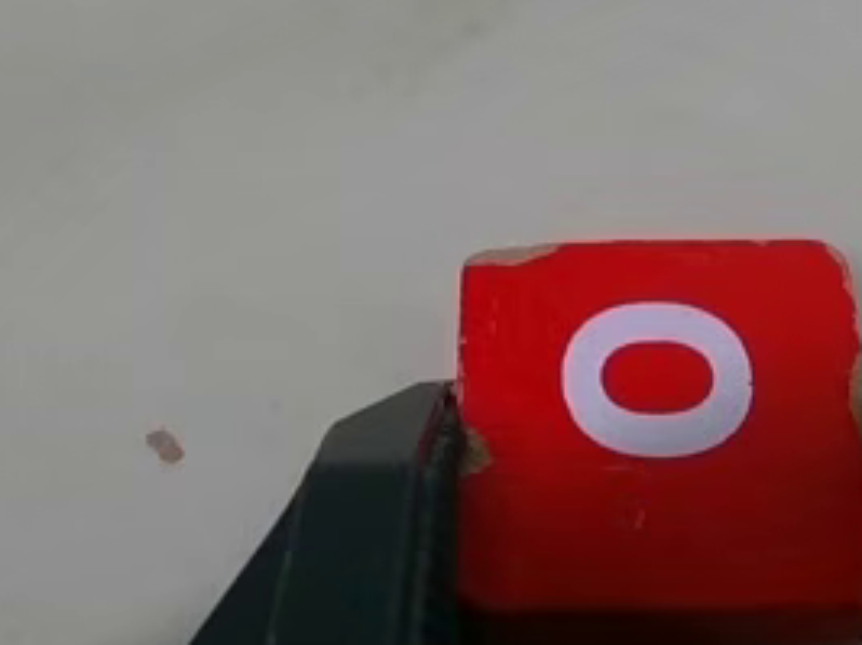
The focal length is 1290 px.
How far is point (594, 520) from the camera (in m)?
0.088
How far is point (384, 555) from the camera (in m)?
0.071
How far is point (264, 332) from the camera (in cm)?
10.4
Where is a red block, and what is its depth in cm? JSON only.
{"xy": [665, 484], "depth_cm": 8.9}
